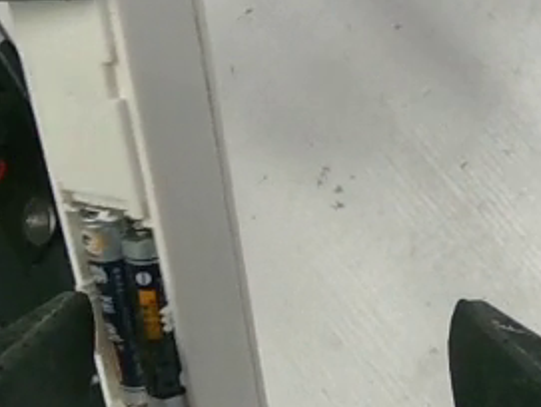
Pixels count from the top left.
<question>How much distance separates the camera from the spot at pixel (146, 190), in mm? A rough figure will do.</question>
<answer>137</answer>
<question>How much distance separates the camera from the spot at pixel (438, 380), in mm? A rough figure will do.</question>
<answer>350</answer>
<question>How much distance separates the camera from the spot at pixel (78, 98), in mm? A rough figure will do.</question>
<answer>136</answer>
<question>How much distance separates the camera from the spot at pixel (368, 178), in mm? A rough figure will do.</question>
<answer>370</answer>
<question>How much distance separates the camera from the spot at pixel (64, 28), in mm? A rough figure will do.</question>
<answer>131</answer>
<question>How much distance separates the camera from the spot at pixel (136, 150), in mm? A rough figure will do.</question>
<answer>135</answer>
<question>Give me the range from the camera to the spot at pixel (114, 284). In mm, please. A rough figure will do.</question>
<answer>149</answer>
